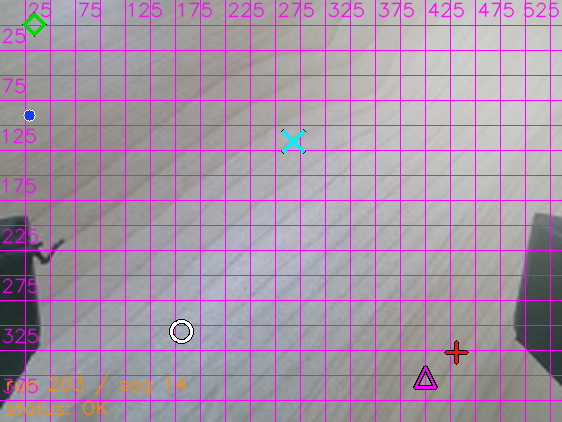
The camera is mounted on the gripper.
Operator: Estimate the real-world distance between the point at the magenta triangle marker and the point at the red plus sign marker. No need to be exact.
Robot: It's about 1 centimeter.
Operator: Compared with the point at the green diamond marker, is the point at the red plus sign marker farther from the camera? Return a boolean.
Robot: false
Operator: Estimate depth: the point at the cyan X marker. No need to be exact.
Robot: 17 centimeters or so.
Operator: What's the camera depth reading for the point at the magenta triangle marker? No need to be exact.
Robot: That's 14 centimeters.
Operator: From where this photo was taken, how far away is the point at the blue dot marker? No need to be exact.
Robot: It's 16 centimeters away.
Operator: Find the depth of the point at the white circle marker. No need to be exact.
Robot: That's 13 centimeters.
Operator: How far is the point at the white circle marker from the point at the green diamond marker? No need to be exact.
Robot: About 12 centimeters.
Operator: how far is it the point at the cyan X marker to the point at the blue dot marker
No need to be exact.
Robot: Looks like 8 centimeters.
